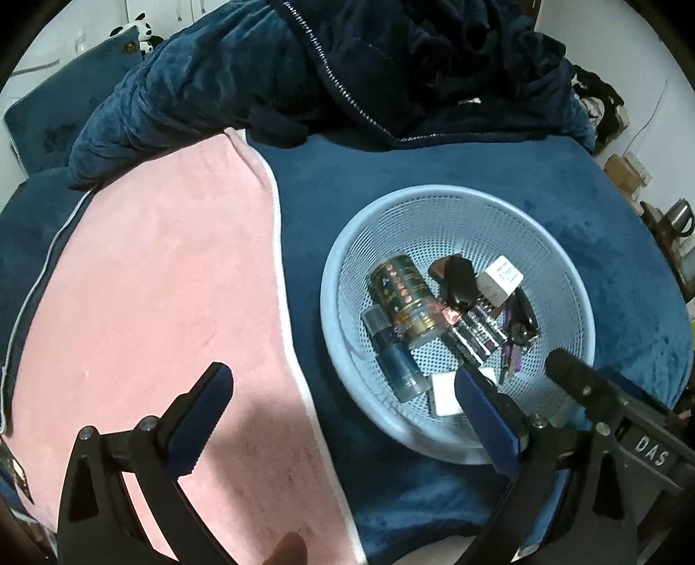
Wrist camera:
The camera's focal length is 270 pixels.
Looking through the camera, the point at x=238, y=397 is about twenty-two centimetres away.
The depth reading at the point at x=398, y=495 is eighteen centimetres.
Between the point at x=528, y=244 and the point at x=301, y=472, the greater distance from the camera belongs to the point at x=528, y=244.
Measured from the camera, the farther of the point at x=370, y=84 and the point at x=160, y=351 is the point at x=370, y=84.
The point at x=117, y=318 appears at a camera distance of twenty-four centimetres.
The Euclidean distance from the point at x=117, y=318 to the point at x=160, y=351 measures nine centimetres.
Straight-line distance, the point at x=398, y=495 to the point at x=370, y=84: fifty-two centimetres.
